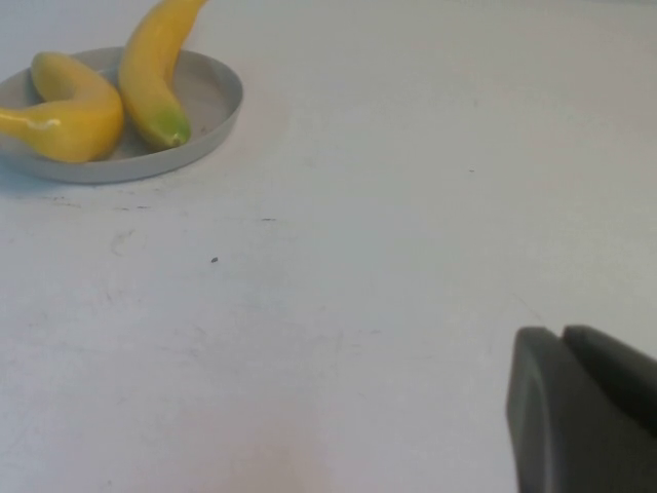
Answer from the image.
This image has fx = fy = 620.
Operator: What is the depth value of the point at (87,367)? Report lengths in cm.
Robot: Its depth is about 28.8 cm.
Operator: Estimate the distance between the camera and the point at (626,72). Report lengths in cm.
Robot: 57.4 cm or so.
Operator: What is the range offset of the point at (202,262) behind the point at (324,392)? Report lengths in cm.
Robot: The gap is 6.3 cm.
